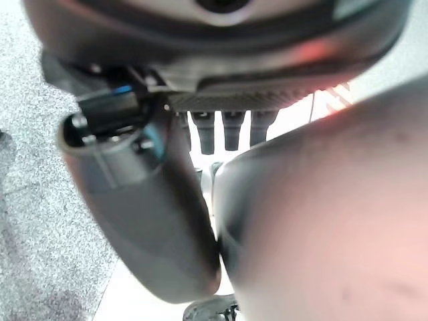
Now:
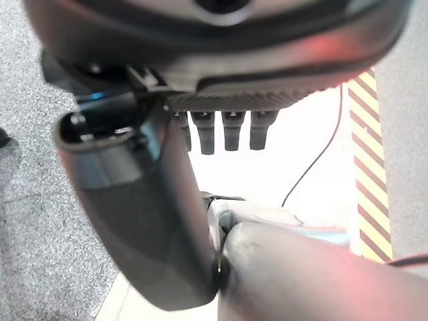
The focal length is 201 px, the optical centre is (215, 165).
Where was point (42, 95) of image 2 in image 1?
[30, 89]
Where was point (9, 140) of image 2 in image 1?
[2, 134]
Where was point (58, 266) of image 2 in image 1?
[63, 249]
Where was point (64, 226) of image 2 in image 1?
[65, 211]
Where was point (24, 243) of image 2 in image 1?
[27, 231]
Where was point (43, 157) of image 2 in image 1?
[37, 148]
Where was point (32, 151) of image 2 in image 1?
[26, 143]
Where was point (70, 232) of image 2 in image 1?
[72, 216]
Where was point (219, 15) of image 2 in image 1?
on the gripper
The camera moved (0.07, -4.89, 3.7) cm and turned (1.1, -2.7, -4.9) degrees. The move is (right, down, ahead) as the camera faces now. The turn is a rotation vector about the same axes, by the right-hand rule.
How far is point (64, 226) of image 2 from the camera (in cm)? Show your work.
In image 1: (65, 211)
Lens distortion: small
Without the rotation = (65, 211) rotated by (-1.1, 2.7, 4.9) degrees = (75, 201)
Disparity in y = 201 - 226 = -25 px
Pixels from centre = 201 - 165 = 36 px
Depth = (focal length * move down - pixels from centre * move ahead) / disparity = (201 * (-4.89) - 36 * 3.7) / (-25) = (-982.89 - 133.2) / (-25) = -1116.09 / (-25) = 44.6 cm
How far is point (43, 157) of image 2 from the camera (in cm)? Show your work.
In image 1: (37, 148)
Lens distortion: small
Without the rotation = (37, 148) rotated by (-1.1, 2.7, 4.9) degrees = (55, 138)
Disparity in y = 138 - 157 = -19 px
Pixels from centre = 138 - 165 = -27 px
Depth = (focal length * move down - pixels from centre * move ahead) / disparity = (201 * (-4.89) - (-27) * 3.7) / (-19) = (-982.89 - (-99.9)) / (-19) = -882.99 / (-19) = 46.5 cm
